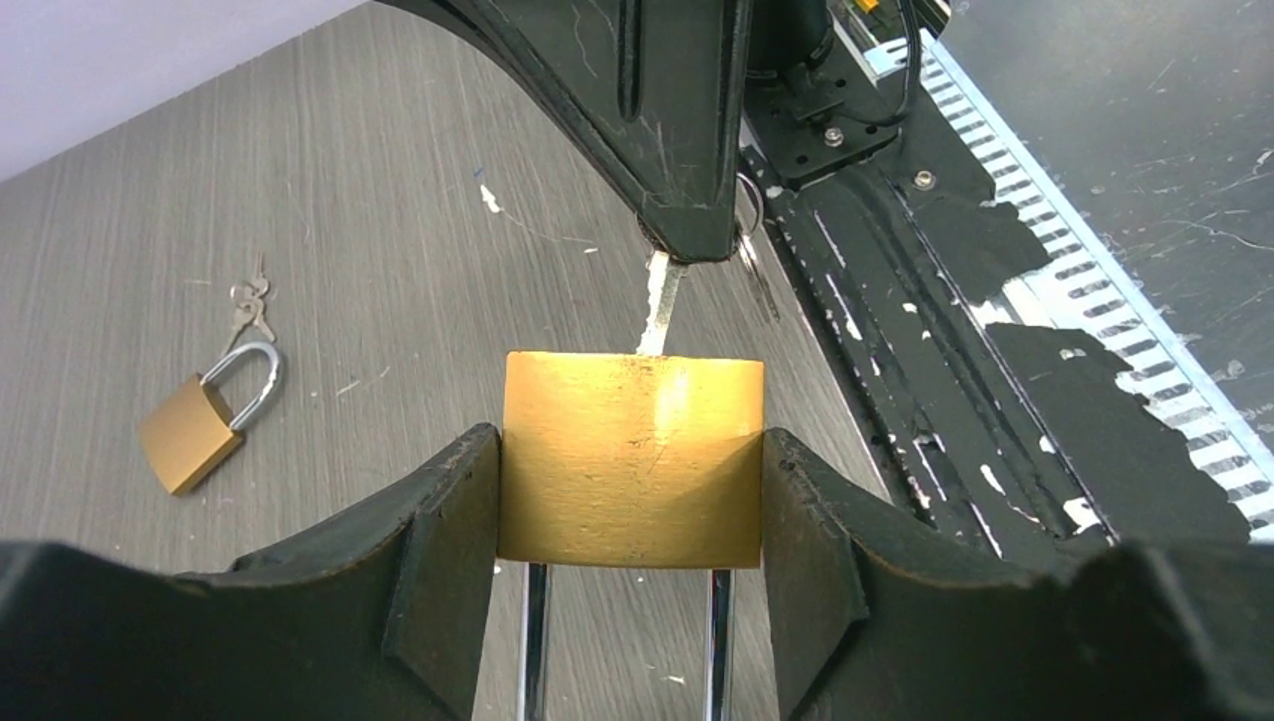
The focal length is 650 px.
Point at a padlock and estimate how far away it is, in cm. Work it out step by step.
Pixel: (193, 434)
Endpoints: (153, 468), (278, 353)
Size in the image = √((278 - 153)² + (468 - 353)²) = 170 px
Physical size ≈ 10.0 cm
Distance = focal length × physical size / size in the image = 650 × 10.0 / 170 = 38.2 cm
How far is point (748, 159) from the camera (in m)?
0.379
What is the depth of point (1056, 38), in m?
0.353
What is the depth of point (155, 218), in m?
0.524
